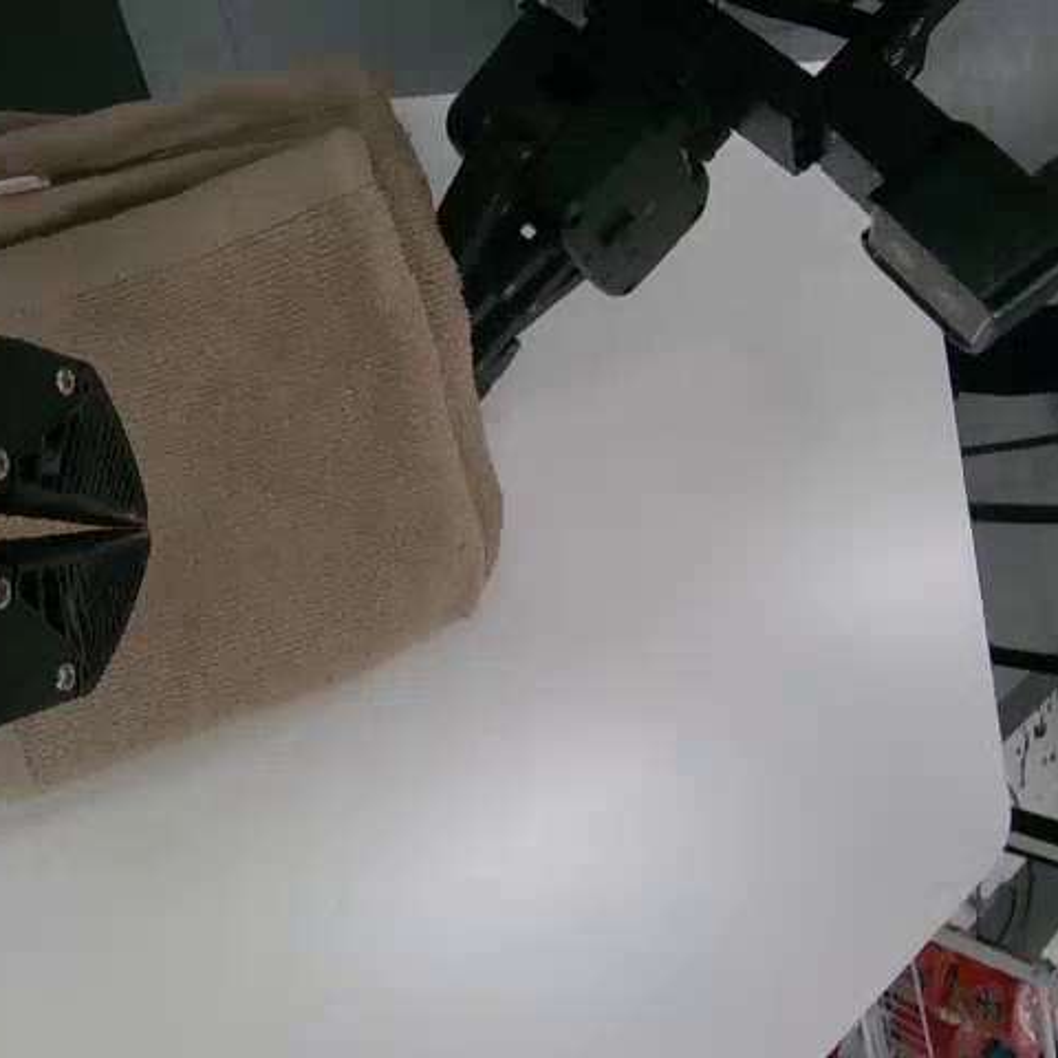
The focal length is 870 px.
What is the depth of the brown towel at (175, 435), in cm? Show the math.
Real span ≈ 20.9 cm
Endpoints: (66, 119), (268, 702)
Apparent span = √((268 − 66)² + (702 − 119)²) = 617 px
Distance from the camera = focal length × real span ÷ apparent span = 870 × 20.9 ÷ 617 = 29.5 cm
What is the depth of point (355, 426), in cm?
30.9
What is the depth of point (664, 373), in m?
0.455
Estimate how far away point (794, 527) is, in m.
0.520
